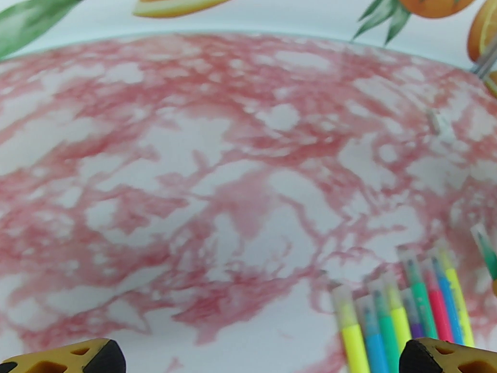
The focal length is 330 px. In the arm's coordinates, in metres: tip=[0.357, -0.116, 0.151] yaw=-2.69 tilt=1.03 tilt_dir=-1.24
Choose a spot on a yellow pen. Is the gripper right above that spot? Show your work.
Yellow pen: at (343, 297)
Spot straight below the gripper: (204, 367)
Offset right in the picture ≈ 0.112 m
Offset up in the picture ≈ 0.055 m
Picture right, in the arm's axes = (cos(yaw), sin(yaw)) = (cos(-2.69), sin(-2.69)) = (-0.900, -0.436)
Picture up, in the arm's axes = (-sin(yaw), cos(yaw)) = (0.436, -0.900)
Move = offset right × picture right + offset up × picture up = 0.112 × (-0.900, -0.436) + 0.055 × (0.436, -0.900) = (-0.077, -0.098) m
Goal = tip + move = (0.357, -0.116) + (-0.077, -0.098) = (0.280, -0.214) m
Length of the move = √((-0.077)² + (-0.098)²) = 0.125 m
Lined up (within 0.02 m)? 0.125 ≥ 0.02, so no
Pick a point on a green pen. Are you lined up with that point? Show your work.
Green pen: at (385, 324)
Spot straight below the gripper: (204, 367)
Offset right in the picture ≈ 0.149 m
Offset up in the picture ≈ 0.029 m
Picture right, in the arm's axes = (cos(yaw), sin(yaw)) = (cos(-2.69), sin(-2.69)) = (-0.900, -0.436)
Picture up, in the arm's axes = (-sin(yaw), cos(yaw)) = (0.436, -0.900)
Move = offset right × picture right + offset up × picture up = 0.149 × (-0.900, -0.436) + 0.029 × (0.436, -0.900) = (-0.121, -0.091) m
Goal = tip + move = (0.357, -0.116) + (-0.121, -0.091) = (0.236, -0.207) m
Length of the move = √((-0.121)² + (-0.091)²) = 0.151 m
Lined up (within 0.02 m)? 0.151 ≥ 0.02, so no
